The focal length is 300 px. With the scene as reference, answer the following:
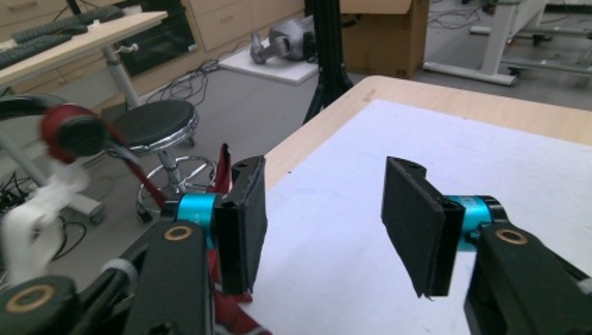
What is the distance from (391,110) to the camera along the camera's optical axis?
16.48 inches

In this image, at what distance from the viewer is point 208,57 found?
256.6cm

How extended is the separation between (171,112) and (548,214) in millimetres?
1030

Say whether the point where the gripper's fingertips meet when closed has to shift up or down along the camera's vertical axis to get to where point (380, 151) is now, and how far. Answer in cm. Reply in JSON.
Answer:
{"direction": "up", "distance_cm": 2.6}

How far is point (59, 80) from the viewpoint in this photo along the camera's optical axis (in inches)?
72.48

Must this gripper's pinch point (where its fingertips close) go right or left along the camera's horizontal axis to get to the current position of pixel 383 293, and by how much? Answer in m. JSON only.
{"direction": "right", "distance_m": 0.055}

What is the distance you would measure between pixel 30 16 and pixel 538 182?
2.370 m

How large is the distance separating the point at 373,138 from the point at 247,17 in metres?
2.722

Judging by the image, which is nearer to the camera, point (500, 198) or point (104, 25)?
point (500, 198)

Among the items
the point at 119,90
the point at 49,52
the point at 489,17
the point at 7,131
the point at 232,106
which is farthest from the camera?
the point at 489,17

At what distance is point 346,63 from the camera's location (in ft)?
6.549

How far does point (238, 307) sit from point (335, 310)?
7.2 centimetres

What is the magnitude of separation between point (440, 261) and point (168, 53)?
2630 mm

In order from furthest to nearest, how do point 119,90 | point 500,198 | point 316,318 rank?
1. point 119,90
2. point 500,198
3. point 316,318

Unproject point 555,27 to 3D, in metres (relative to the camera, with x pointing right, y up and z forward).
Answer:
(1.752, 0.952, 2.040)

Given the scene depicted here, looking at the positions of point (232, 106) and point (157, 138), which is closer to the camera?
point (157, 138)

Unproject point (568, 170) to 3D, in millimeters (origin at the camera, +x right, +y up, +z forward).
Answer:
(262, -3, 289)

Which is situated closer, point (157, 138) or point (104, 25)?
point (157, 138)

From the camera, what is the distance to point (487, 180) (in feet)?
0.968

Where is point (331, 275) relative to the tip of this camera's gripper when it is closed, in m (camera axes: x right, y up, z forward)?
(0.019, -0.079, 0.130)

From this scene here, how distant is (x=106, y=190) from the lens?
1457mm

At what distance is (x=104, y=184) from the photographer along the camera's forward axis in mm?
1494

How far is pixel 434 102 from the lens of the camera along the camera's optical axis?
1.486ft

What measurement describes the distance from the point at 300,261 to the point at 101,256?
3.899 feet

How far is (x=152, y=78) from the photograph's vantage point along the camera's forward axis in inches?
89.79

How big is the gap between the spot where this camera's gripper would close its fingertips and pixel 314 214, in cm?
18.6

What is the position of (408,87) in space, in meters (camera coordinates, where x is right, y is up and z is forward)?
(0.186, 0.133, 0.501)
